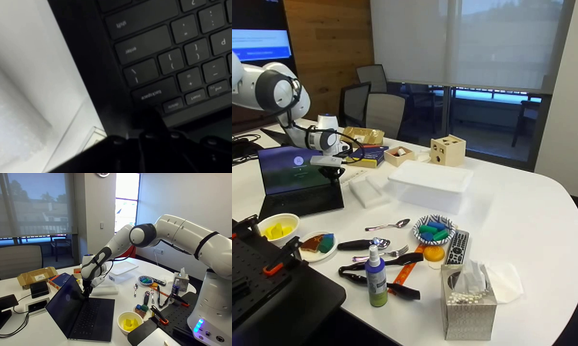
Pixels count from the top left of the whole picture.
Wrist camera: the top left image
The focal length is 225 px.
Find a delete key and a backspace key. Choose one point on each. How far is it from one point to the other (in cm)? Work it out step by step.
Delete key: pixel (172, 104), depth: about 16.9 cm
Backspace key: pixel (154, 92), depth: about 16.4 cm
Gap across the image: about 1.8 cm
Depth gap = 16.9 - 16.4 = 0.5 cm
Straight-line distance = sqrt(gap across the image^2 + depth gap^2) = sqrt(1.8^2 + 0.5^2) = 1.9 cm
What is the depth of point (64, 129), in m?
0.182
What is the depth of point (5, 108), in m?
0.144
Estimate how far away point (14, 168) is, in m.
0.191
